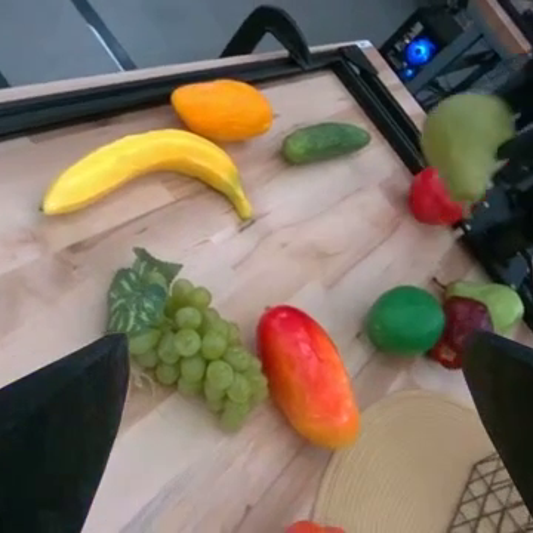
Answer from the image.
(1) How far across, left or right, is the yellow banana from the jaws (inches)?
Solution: 3.1 left
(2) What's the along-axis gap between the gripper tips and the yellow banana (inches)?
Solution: 12.9
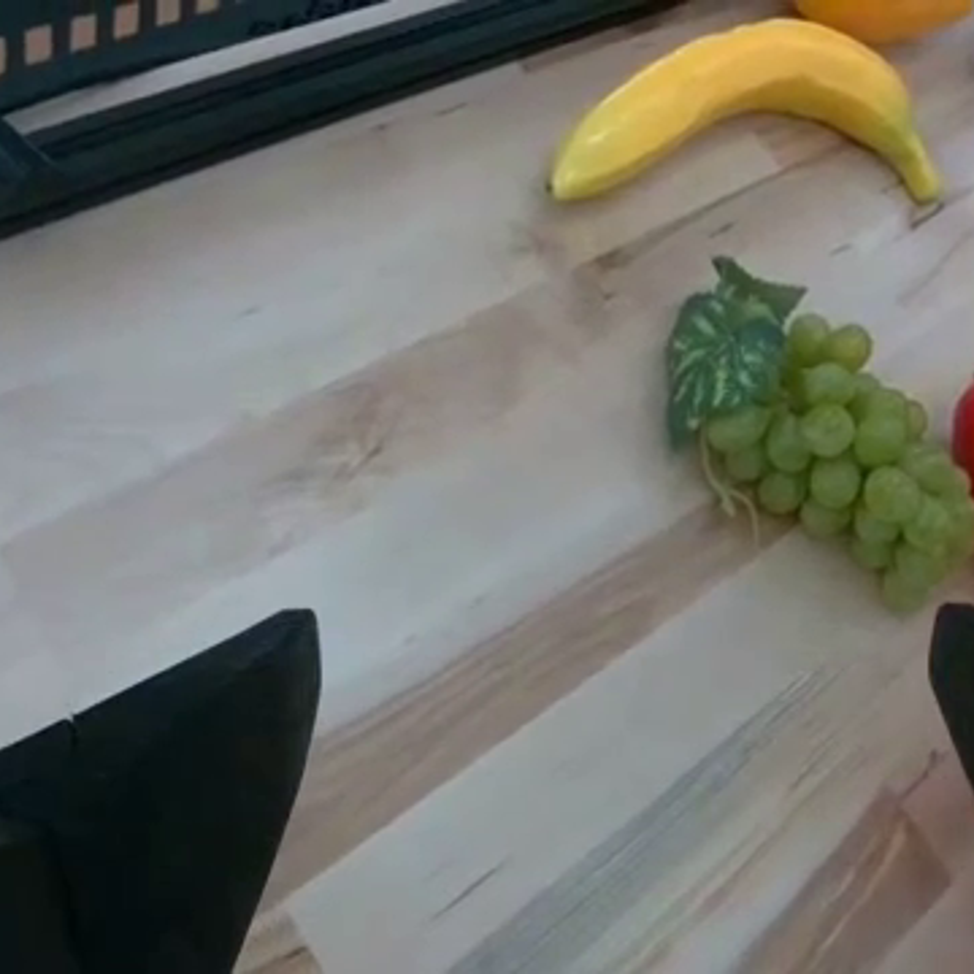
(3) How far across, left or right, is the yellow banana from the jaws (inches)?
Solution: 3.6 right
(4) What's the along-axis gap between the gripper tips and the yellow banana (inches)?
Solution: 12.5
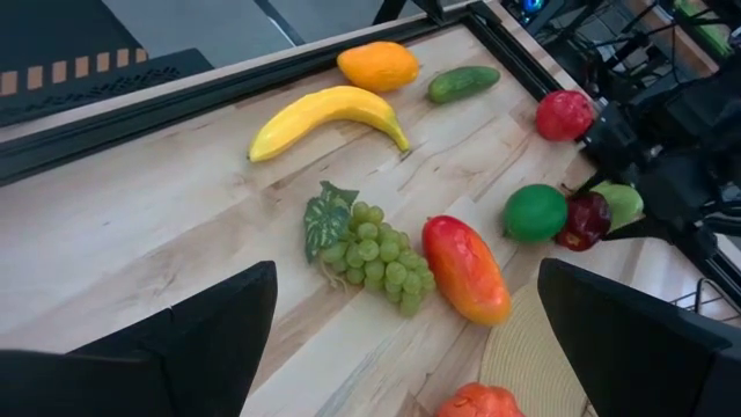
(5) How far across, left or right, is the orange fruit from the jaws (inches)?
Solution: 0.2 left
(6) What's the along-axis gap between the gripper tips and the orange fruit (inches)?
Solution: 15.4
